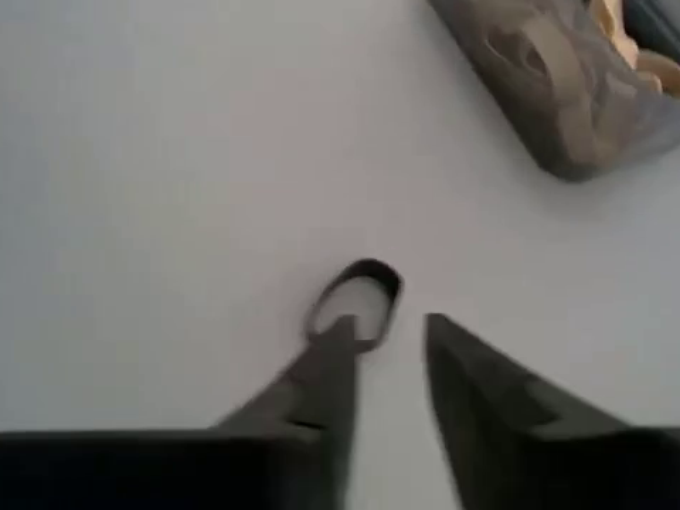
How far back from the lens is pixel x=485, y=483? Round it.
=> Approx. 7 cm.
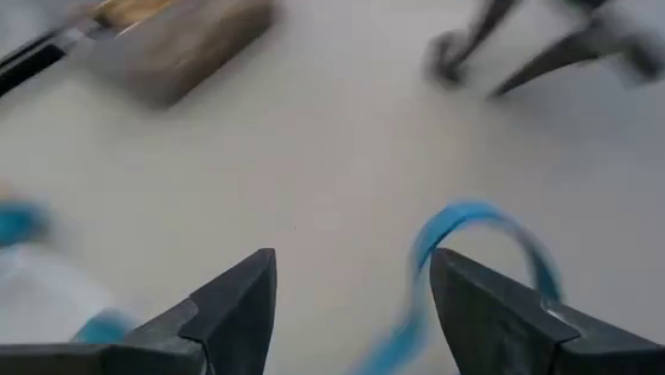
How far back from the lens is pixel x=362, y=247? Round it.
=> Approx. 26 cm.
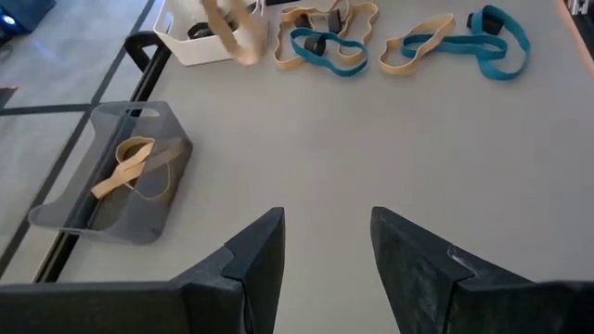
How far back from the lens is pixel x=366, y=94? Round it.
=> Approx. 47 cm.
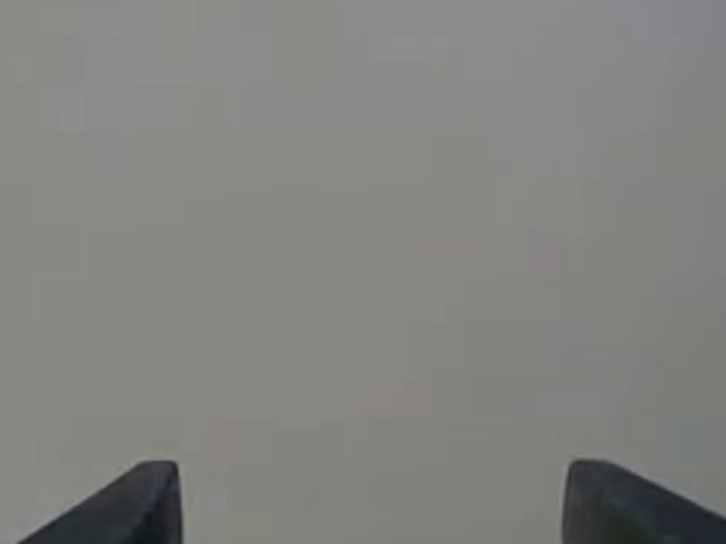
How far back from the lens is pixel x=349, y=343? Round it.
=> Approx. 17 cm.
